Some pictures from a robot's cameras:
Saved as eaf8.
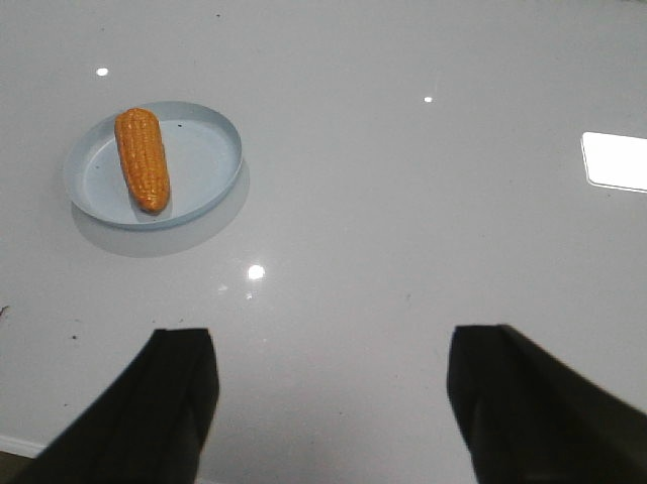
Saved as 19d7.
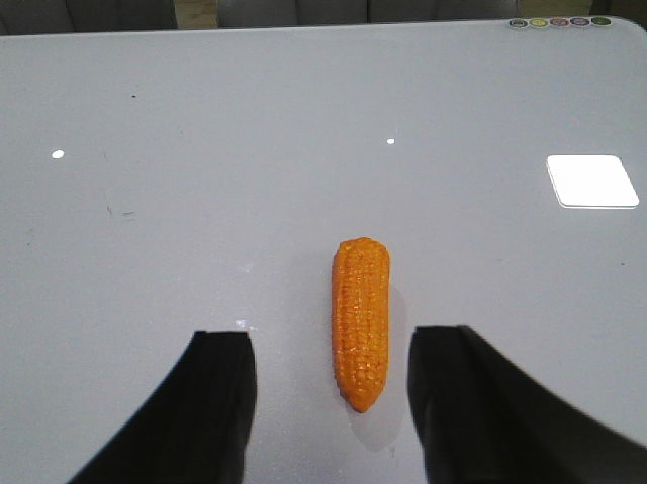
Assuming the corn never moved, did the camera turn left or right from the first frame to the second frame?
left

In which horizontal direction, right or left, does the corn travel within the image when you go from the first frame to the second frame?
right

